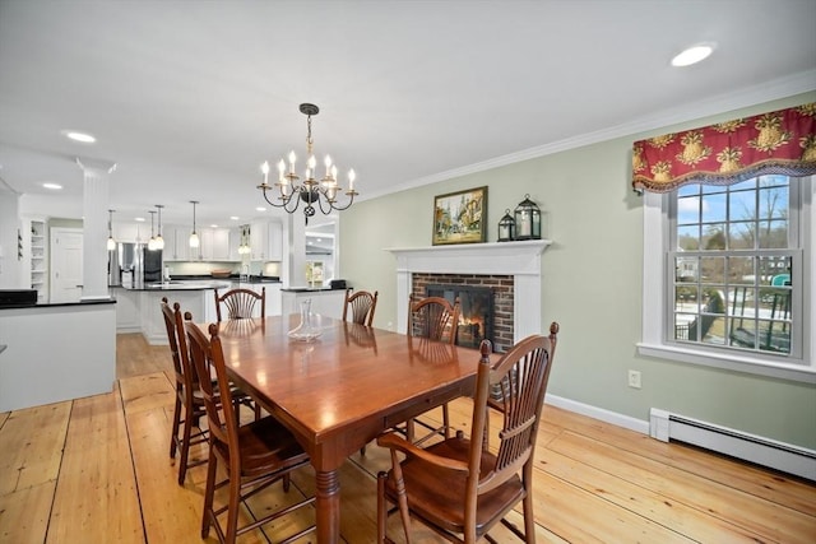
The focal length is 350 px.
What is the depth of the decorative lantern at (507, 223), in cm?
329.7
